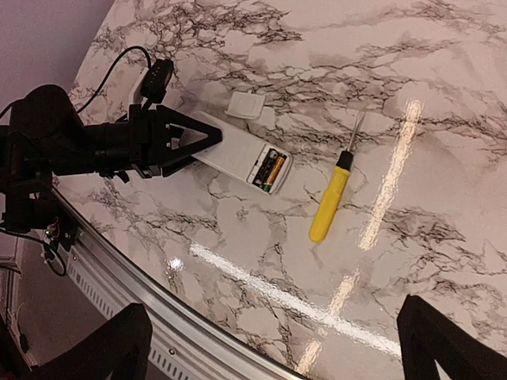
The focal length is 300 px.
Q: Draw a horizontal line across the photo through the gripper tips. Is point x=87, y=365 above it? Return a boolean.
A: false
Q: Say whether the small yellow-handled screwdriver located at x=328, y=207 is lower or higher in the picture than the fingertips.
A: higher
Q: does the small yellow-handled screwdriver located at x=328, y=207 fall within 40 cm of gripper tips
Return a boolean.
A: true
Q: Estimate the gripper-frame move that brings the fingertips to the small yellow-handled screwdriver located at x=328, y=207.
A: right: 5.9 cm, down: 7.8 cm and forward: 18.9 cm
